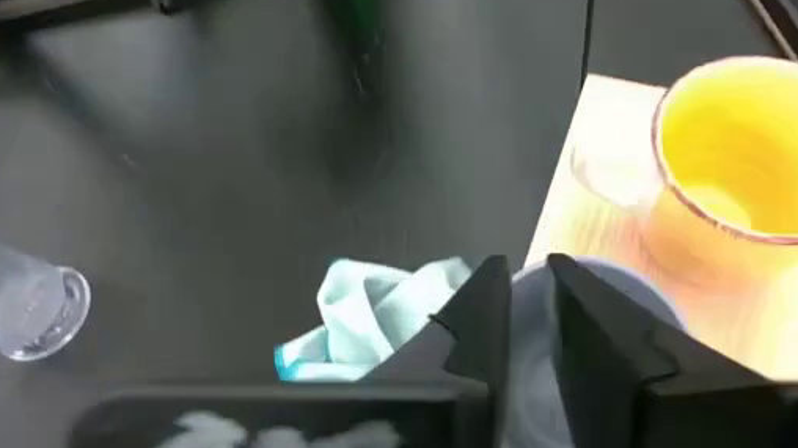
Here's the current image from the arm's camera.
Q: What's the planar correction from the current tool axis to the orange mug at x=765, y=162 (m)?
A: Move 0.133 metres right and 0.022 metres down.
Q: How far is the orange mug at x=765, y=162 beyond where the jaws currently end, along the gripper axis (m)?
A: Roughly 0.144 metres ahead of the tips.
